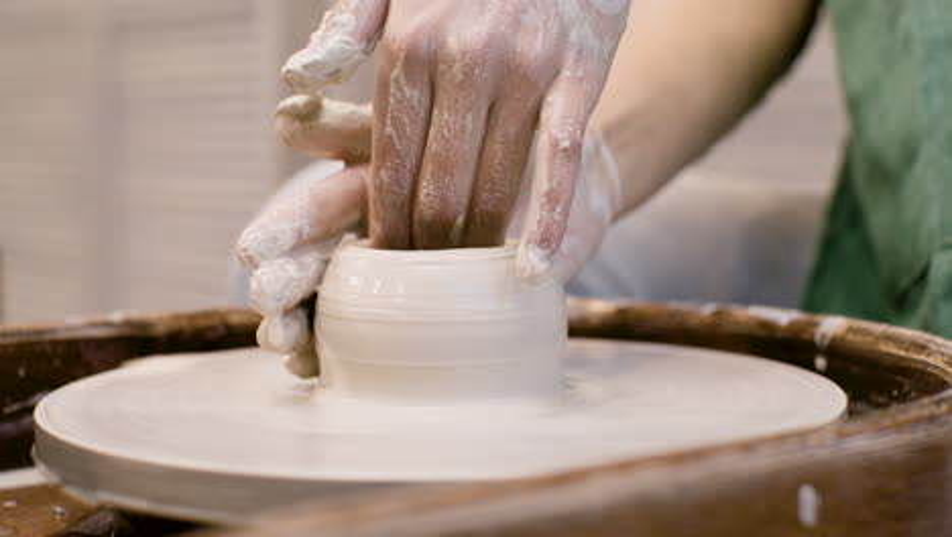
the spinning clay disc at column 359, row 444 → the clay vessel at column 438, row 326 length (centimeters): 6.7
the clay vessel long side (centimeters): 9.5
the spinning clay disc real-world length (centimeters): 29.2
